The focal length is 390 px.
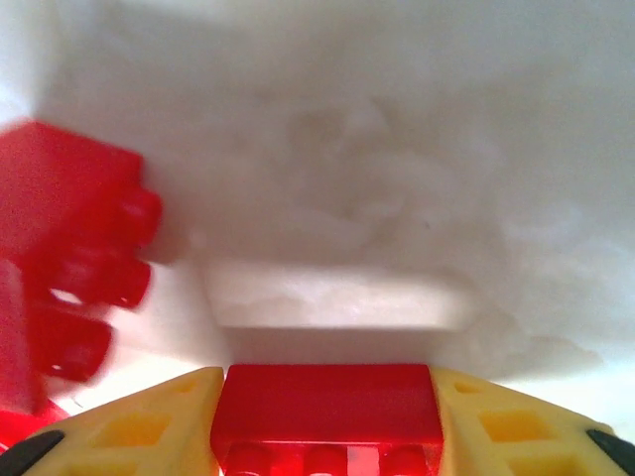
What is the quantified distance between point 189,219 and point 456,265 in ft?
0.17

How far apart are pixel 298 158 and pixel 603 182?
0.05 meters

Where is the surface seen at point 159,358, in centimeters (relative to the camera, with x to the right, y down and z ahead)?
(-4.0, 2.9, 9.7)

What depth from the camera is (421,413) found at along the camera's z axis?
0.08 metres

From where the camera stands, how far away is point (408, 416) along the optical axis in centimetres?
7.9

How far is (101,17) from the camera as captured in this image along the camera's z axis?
0.183ft

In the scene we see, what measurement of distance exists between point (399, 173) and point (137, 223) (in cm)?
4.5

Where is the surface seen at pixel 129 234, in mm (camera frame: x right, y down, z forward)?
(-32, -1, 65)

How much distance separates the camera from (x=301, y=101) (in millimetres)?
61

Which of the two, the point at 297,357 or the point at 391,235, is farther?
the point at 297,357

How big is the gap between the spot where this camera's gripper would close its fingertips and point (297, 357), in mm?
9

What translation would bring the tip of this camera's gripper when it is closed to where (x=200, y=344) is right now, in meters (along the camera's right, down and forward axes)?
(-0.029, -0.011, 0.000)

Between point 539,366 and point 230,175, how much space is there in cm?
8.3

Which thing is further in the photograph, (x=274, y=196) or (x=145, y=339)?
(x=145, y=339)

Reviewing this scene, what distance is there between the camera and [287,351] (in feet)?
0.31

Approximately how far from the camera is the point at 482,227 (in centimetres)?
7.2

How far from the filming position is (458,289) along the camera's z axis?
3.15 inches

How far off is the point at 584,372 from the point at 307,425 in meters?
0.07

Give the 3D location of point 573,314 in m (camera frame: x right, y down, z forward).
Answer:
(0.055, 0.015, 0.082)

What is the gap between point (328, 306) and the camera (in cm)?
8.5

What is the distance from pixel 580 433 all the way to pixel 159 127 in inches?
3.35

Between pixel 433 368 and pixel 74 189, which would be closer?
pixel 74 189

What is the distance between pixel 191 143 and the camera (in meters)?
0.07

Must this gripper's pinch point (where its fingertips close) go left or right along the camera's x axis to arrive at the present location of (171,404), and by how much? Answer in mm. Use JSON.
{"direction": "left", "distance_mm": 28}
